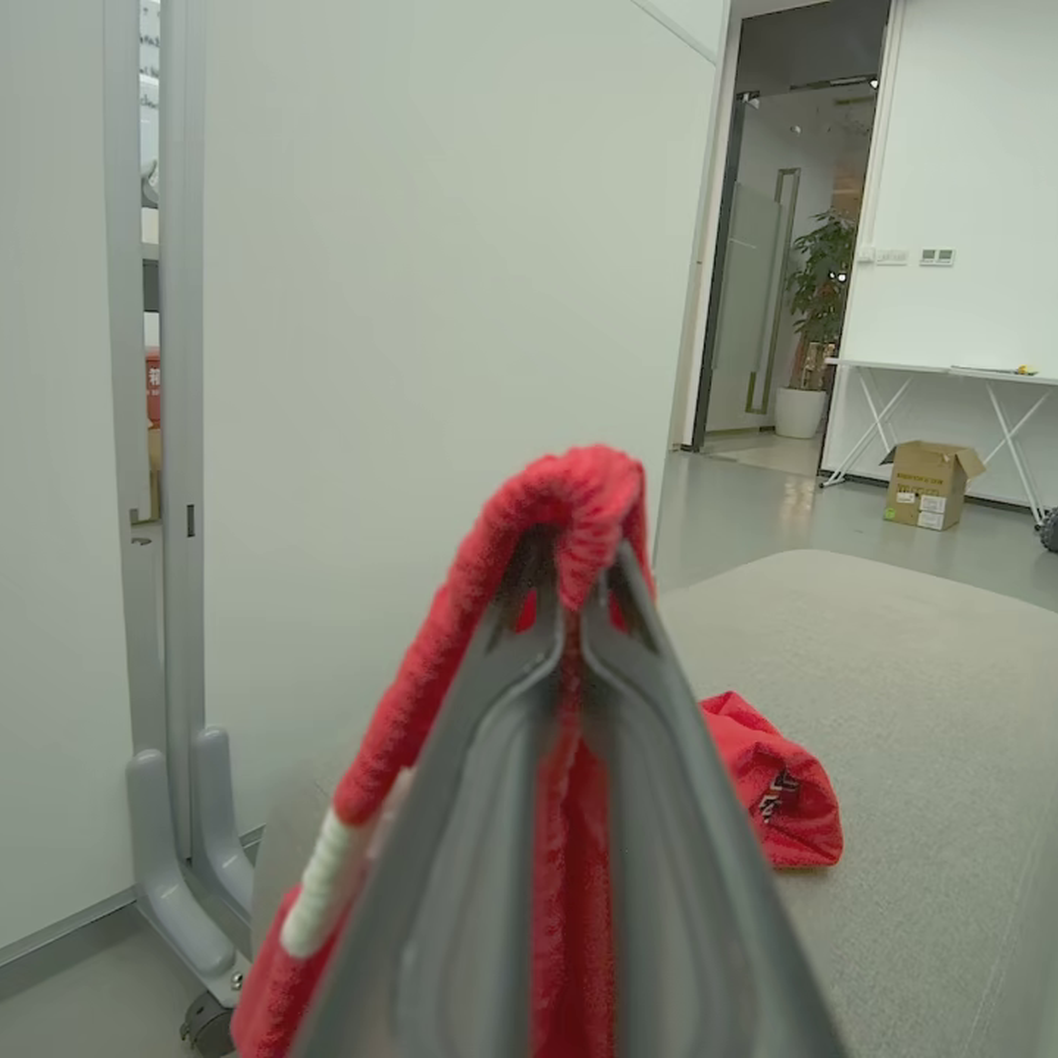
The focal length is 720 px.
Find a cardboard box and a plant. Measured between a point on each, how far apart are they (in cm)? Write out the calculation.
Cardboard box: at (930, 482), depth ≈ 323.5 cm
Plant: at (817, 294), depth ≈ 489.6 cm
Difference in the image plane ≈ 133.3 cm
Depth difference = 489.6 − 323.5 = 166.1 cm
Distance = √(difference in the image plane² + depth difference²) = √(133.3² + 166.1²) = 213.0 cm
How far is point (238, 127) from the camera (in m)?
0.70
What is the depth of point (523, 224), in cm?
102.2
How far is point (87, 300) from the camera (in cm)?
63.0
